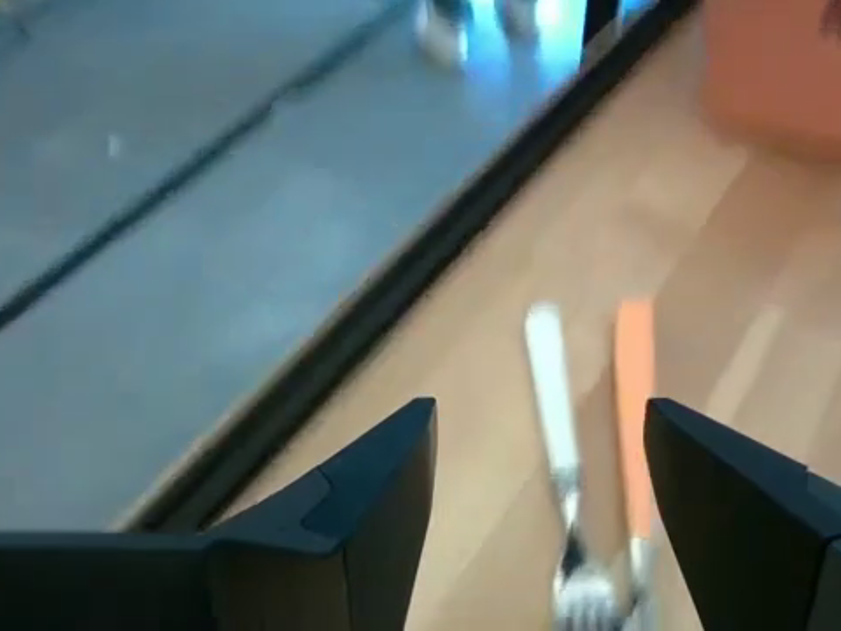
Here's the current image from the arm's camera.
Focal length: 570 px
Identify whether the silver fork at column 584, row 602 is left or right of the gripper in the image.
For the silver fork at column 584, row 602, it's right.
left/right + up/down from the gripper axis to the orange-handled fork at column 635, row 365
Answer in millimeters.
Move 62 millimeters to the right and 59 millimeters down.
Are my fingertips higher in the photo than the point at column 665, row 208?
No.
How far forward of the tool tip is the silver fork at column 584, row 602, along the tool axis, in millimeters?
That'd be 82 millimeters.
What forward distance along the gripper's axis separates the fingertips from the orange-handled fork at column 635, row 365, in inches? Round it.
6 inches along the approach axis.
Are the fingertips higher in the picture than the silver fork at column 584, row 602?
Yes.
